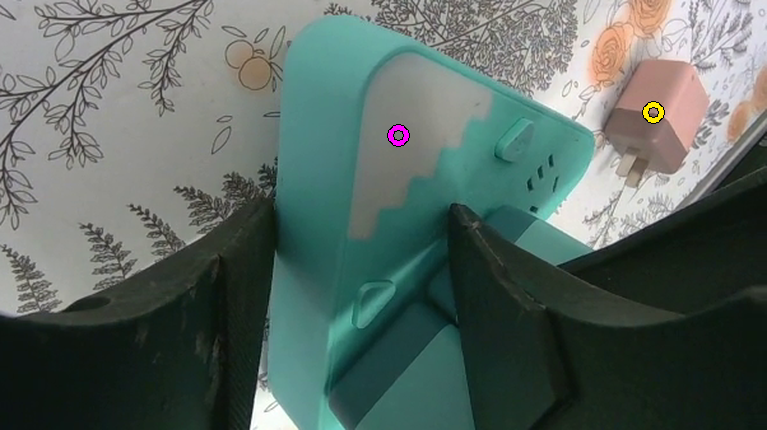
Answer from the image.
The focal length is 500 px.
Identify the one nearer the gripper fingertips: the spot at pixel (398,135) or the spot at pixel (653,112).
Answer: spot at pixel (398,135)
